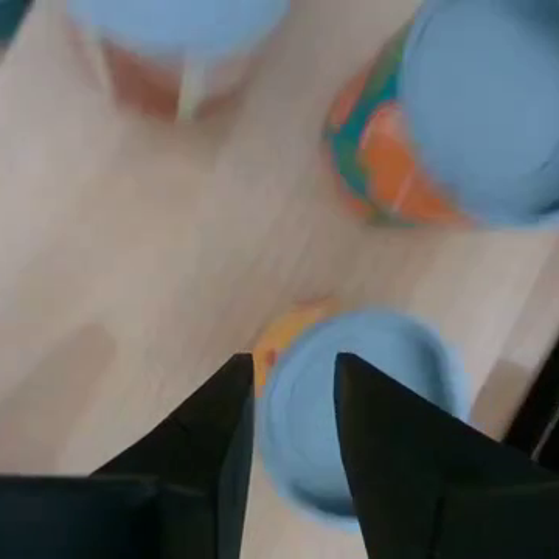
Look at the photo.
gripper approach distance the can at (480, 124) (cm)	3
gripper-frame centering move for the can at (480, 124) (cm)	5 to the right, 5 up
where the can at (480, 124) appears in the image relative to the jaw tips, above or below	above
